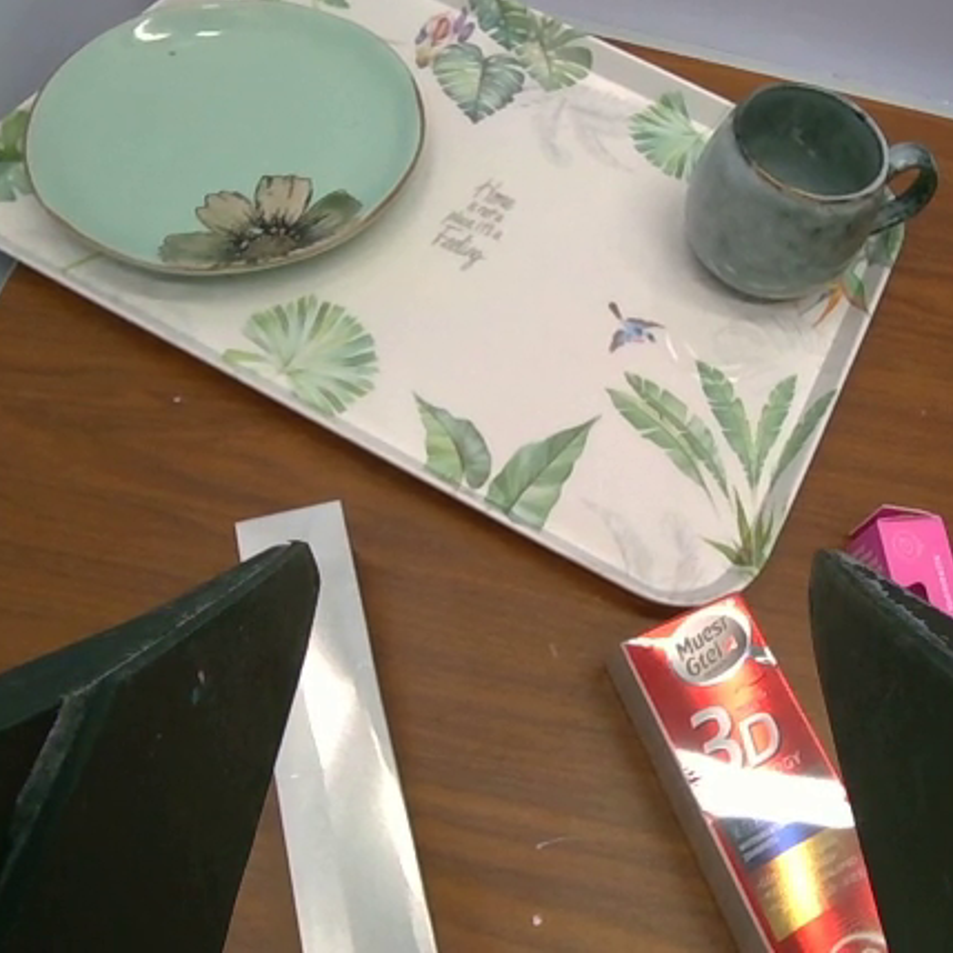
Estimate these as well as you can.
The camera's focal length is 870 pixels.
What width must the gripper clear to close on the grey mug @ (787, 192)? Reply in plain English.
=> The width across the grey mug @ (787, 192) works out to 4.3 inches.
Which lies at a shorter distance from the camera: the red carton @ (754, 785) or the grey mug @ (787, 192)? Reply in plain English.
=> Of the two, the red carton @ (754, 785) and the grey mug @ (787, 192), the one nearest the camera is the red carton.
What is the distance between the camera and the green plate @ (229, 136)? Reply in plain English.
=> Measured from the camera, the green plate @ (229, 136) is 18.2 inches away.
